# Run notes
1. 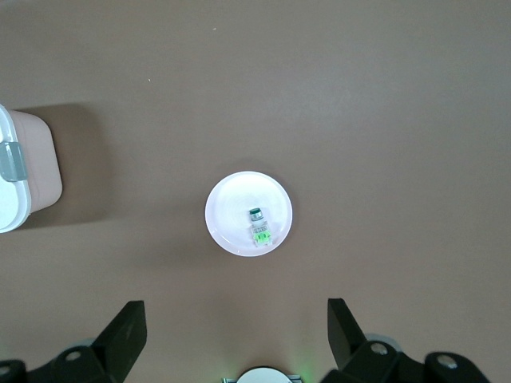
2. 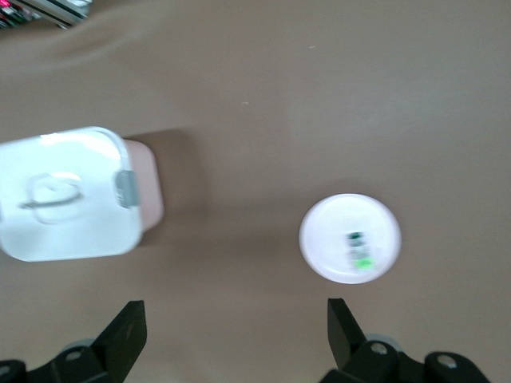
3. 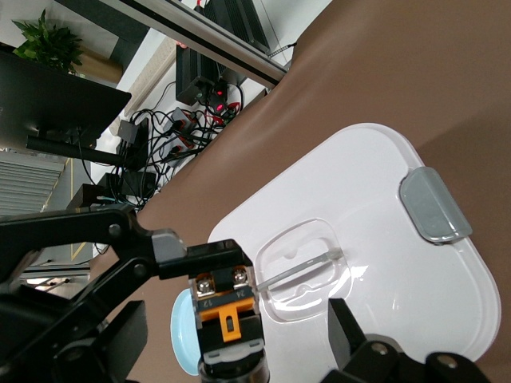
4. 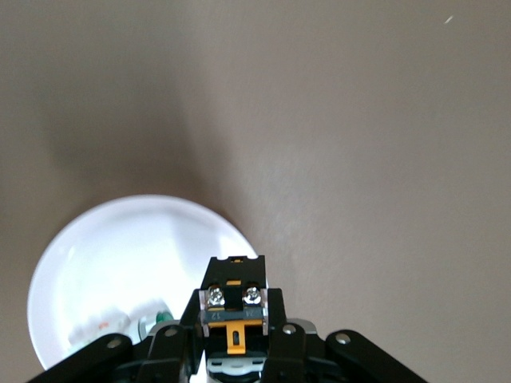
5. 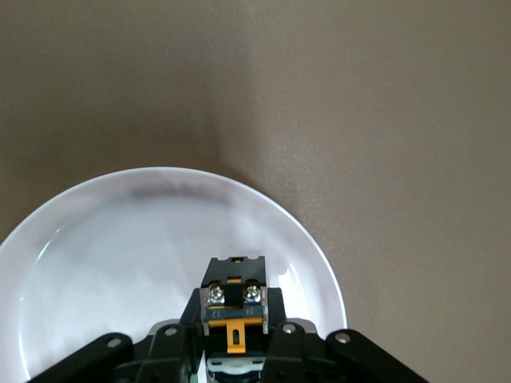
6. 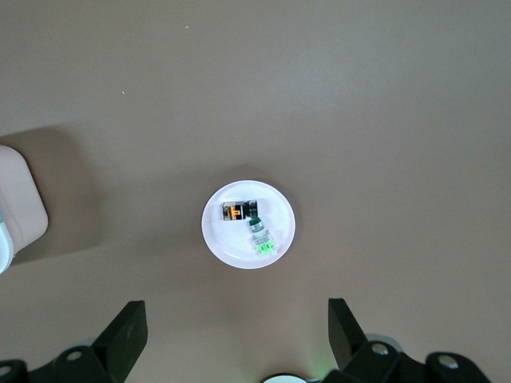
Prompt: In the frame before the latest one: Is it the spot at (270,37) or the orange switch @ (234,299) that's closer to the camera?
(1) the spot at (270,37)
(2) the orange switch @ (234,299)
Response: (2) the orange switch @ (234,299)

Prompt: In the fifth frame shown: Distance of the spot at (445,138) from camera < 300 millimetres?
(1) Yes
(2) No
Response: (1) Yes

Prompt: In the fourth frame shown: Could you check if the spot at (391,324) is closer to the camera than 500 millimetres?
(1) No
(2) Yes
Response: (2) Yes

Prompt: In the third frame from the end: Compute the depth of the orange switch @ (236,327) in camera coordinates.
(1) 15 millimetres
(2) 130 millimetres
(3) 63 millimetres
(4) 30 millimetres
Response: (2) 130 millimetres

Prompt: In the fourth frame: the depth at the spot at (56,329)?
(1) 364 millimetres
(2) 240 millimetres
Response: (2) 240 millimetres

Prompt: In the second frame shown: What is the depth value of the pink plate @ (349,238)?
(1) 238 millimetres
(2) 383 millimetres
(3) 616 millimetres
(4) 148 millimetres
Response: (3) 616 millimetres

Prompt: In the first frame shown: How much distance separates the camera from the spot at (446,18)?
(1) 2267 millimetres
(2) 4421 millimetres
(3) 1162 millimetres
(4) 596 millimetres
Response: (4) 596 millimetres

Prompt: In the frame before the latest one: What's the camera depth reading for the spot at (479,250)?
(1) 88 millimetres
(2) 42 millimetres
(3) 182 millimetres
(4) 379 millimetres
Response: (3) 182 millimetres

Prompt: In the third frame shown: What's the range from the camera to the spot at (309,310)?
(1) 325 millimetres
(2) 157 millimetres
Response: (1) 325 millimetres

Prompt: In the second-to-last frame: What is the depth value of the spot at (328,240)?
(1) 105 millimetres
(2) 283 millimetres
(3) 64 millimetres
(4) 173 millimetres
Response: (4) 173 millimetres

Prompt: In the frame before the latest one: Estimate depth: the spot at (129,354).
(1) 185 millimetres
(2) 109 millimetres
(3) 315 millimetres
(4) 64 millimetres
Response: (2) 109 millimetres

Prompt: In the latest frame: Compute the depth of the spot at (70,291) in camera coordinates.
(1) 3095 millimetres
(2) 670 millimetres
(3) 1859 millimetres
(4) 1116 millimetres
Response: (2) 670 millimetres

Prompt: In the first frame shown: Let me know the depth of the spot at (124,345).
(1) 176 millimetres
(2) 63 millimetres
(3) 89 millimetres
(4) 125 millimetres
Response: (4) 125 millimetres

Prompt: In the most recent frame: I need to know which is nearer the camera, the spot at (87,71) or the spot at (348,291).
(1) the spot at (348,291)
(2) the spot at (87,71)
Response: (2) the spot at (87,71)

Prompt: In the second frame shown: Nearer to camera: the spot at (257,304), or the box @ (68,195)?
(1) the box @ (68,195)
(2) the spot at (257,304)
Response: (1) the box @ (68,195)

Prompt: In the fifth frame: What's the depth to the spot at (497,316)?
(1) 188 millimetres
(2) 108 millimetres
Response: (1) 188 millimetres

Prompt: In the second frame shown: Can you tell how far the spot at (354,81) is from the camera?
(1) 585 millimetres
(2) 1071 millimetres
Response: (1) 585 millimetres

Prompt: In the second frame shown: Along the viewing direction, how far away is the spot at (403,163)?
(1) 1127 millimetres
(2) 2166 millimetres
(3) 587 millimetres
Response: (3) 587 millimetres

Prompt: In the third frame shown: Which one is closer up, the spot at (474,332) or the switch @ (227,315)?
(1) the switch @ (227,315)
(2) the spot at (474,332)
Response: (1) the switch @ (227,315)

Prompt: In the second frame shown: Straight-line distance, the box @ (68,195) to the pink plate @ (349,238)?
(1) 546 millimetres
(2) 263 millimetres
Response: (1) 546 millimetres

